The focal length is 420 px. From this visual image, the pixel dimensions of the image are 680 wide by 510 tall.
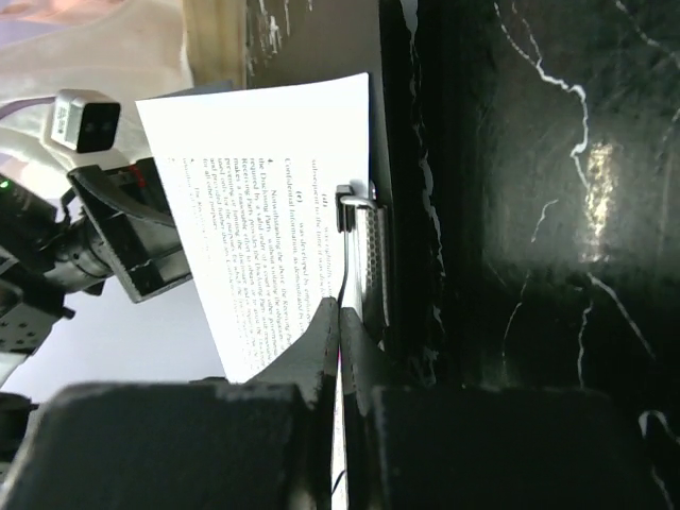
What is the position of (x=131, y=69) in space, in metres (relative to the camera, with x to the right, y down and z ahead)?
(-0.226, -0.201, 0.436)

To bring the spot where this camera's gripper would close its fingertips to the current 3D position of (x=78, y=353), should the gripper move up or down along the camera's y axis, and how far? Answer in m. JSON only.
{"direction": "down", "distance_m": 0.172}

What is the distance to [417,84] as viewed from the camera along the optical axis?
12.1 centimetres

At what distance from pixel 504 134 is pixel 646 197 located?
3.4 cm

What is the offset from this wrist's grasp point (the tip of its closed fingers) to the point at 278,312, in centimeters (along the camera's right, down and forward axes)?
(-2.8, 0.5, 4.2)

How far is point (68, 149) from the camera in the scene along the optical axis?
31.4cm

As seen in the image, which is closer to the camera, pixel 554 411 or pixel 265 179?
pixel 554 411

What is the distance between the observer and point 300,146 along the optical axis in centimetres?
14.8

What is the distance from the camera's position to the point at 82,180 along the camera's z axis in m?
0.27

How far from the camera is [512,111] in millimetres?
87

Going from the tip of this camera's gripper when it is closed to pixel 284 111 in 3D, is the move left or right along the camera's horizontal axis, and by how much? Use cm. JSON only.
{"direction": "left", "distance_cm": 1.9}

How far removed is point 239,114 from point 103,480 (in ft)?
0.48

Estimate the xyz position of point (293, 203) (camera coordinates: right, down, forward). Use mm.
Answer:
(-19, -22, 161)

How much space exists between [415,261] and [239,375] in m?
0.14

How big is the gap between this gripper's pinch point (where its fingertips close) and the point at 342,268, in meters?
0.02

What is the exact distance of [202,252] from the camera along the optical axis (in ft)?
0.70

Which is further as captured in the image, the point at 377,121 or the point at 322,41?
the point at 322,41

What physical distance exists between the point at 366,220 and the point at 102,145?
0.986ft

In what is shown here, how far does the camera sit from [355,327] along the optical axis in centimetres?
11.5

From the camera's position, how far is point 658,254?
0.210 feet

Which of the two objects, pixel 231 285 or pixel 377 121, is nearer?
pixel 377 121

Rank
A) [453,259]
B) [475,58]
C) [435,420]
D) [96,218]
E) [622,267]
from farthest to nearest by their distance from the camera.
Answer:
[96,218], [453,259], [475,58], [622,267], [435,420]

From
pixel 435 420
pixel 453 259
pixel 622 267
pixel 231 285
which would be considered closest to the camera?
pixel 435 420

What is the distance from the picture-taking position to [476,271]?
0.11 meters

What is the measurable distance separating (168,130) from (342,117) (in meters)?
0.09

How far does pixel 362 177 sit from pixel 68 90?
0.948ft

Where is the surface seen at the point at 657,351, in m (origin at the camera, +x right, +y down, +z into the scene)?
(0.051, 0.015, 0.067)
